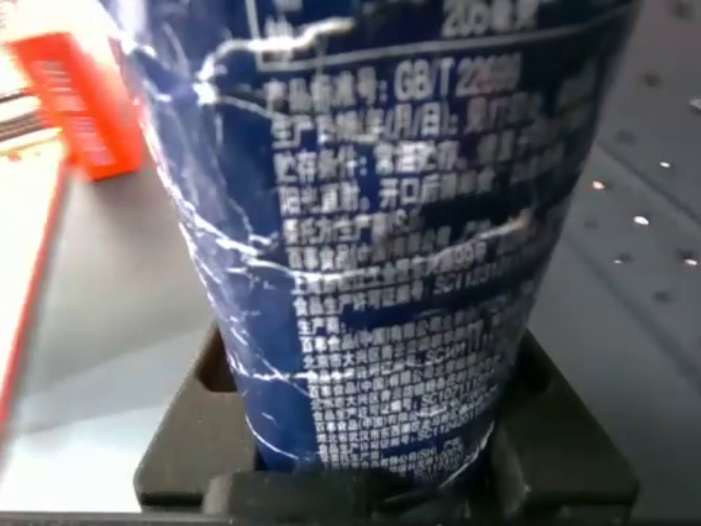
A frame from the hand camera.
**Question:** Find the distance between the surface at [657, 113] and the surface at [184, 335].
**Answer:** 0.245 m

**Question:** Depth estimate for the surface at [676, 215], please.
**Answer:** 0.201 m

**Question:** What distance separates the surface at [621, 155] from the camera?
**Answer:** 0.222 m

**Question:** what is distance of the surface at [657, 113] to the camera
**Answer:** 0.198 m

